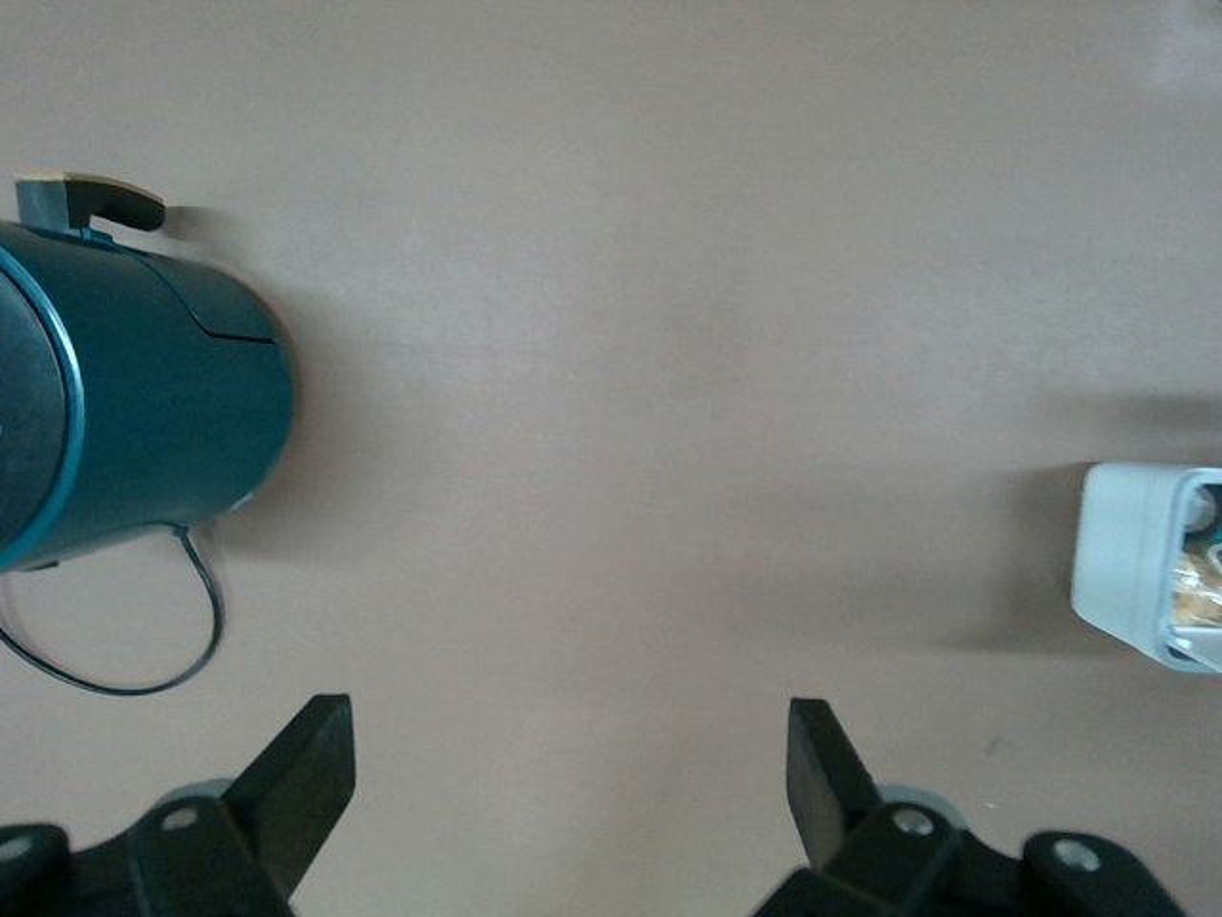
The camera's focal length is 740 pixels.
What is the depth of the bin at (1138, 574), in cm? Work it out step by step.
Physical span ≈ 14.3 cm
Edge pixels: (1145, 465), (1145, 654)
Span in pixels = 654 - 465 = 189 px
Depth = focal length · physical span / span in pixels = 740 · 14.3 / 189 = 56.0 cm
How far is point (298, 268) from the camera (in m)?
0.64
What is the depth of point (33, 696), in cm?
68.5
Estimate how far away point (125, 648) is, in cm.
67.8
